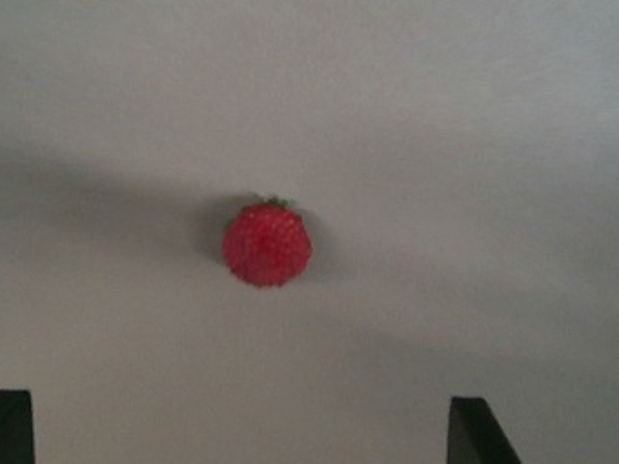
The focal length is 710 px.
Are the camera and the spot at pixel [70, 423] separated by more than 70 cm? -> no
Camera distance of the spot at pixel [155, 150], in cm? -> Approximately 25.7 cm.
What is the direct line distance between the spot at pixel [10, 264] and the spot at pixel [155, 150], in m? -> About 0.072 m, straight-line.
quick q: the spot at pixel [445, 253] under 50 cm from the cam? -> yes
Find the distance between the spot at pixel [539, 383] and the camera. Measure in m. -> Estimated at 0.293 m.
